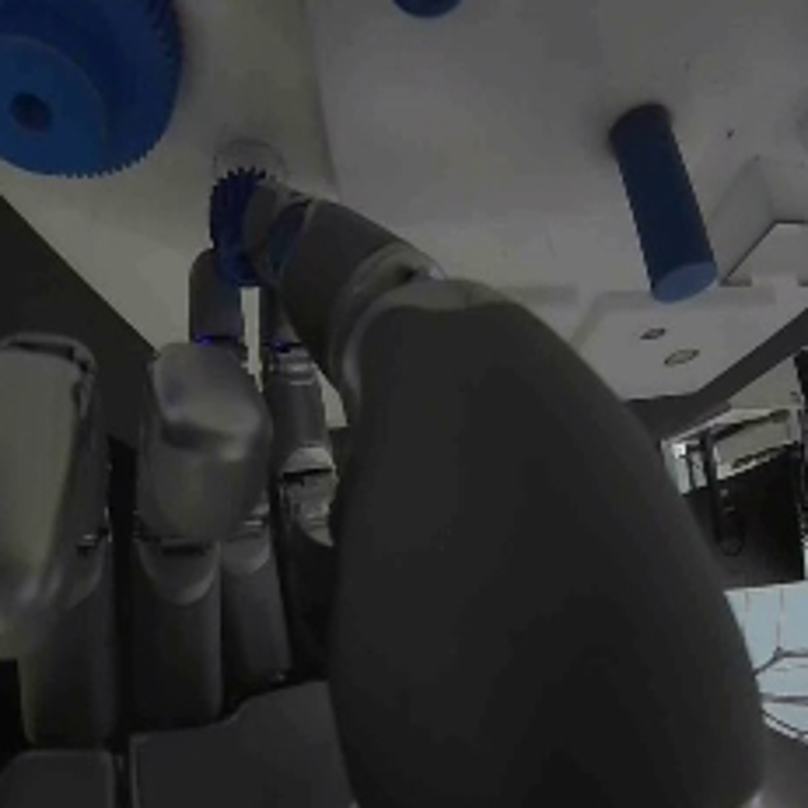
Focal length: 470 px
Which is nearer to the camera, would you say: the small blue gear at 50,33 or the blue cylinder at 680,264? the small blue gear
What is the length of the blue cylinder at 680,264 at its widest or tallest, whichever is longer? 3.9 cm
